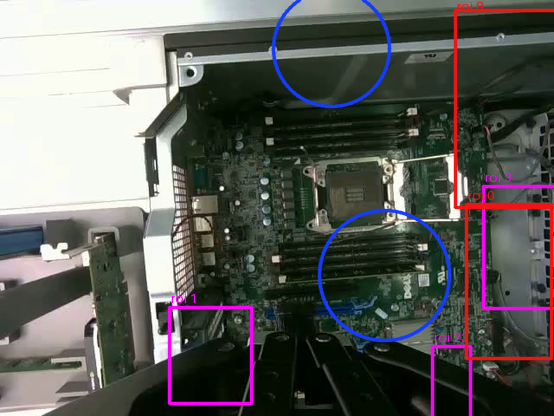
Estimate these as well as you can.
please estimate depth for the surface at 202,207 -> Roughly 323 mm.
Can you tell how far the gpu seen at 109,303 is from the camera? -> Looks like 309 mm.
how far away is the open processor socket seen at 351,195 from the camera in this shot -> Around 351 mm.
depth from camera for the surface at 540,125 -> Looks like 362 mm.
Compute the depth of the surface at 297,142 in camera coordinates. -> Close to 349 mm.
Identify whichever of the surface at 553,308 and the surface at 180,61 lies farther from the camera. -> The surface at 553,308 is the farther one.
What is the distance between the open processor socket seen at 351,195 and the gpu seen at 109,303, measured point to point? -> It comes to 255 mm.
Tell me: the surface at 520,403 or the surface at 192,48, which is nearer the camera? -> The surface at 520,403, by the look of it.
